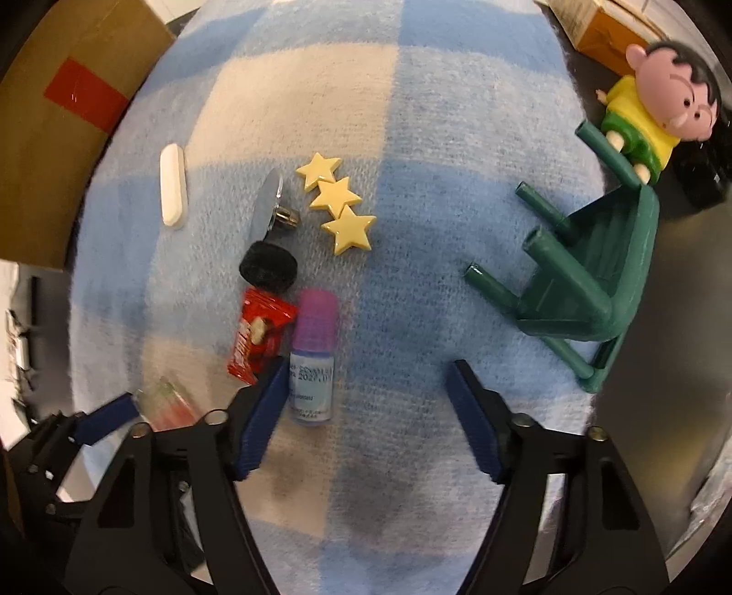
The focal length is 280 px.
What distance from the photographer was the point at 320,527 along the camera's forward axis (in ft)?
0.375

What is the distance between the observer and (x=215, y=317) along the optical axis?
0.421 ft

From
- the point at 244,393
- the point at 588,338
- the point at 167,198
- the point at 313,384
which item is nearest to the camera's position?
the point at 588,338

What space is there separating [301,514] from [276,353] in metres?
0.096

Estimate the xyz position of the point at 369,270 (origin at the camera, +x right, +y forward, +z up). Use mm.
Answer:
(1, 123, 9)

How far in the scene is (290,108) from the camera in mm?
134

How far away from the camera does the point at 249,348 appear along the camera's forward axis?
0.363ft

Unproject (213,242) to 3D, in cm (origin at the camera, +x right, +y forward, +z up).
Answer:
(-8.1, 13.2, 2.5)

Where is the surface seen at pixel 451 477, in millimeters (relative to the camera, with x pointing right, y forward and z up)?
(41, 111, -91)

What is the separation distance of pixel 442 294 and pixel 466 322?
0.016m

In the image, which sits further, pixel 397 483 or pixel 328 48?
pixel 328 48

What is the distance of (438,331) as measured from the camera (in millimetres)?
118

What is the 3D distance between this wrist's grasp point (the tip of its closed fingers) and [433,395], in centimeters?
3.3

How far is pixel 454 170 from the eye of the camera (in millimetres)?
122

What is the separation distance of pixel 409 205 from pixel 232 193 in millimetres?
93

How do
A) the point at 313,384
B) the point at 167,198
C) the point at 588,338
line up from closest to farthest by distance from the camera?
1. the point at 588,338
2. the point at 313,384
3. the point at 167,198

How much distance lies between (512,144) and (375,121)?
0.074 m

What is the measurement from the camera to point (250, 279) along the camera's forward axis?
0.367 feet

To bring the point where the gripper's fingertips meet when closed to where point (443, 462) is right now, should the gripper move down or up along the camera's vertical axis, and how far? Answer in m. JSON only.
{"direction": "down", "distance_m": 0.045}

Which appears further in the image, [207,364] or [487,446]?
[207,364]

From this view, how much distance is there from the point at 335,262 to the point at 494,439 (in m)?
0.094

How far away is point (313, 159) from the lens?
4.95 inches

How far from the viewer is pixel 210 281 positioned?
13.0cm

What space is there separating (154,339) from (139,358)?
0.022 metres

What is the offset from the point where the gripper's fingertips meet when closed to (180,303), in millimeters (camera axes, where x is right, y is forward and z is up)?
(-104, 2, 29)

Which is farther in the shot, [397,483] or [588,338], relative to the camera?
[397,483]

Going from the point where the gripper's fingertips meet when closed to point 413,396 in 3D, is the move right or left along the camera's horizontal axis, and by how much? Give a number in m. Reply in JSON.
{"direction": "right", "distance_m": 0.019}
